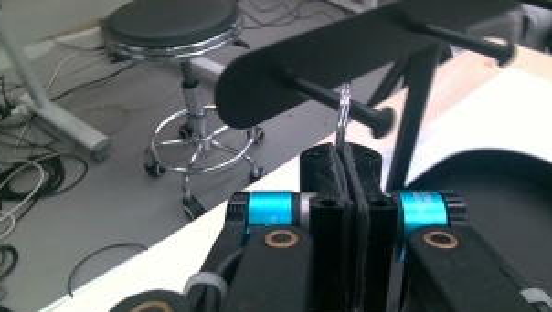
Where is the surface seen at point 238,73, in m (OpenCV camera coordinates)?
(-0.010, -0.023, 0.115)

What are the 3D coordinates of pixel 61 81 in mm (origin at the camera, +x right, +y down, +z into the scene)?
(-923, -321, 1786)

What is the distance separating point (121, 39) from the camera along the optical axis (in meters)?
0.901

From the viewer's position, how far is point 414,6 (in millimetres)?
147

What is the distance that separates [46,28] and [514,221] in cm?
158.6

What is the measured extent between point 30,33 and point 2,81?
34.5 cm

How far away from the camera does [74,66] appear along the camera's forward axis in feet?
6.156

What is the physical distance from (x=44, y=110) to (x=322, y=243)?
5.441 feet

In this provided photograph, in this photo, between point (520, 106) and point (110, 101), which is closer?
point (520, 106)

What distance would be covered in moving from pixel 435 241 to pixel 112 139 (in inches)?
59.54

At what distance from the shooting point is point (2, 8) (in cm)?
132.0

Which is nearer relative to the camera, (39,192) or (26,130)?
(39,192)

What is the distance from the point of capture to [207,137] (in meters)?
1.279

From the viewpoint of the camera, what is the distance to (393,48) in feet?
0.502

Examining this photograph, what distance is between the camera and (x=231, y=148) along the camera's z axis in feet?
4.436

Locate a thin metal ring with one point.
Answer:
[340, 119]

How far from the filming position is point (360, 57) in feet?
0.469

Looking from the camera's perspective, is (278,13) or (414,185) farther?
(278,13)
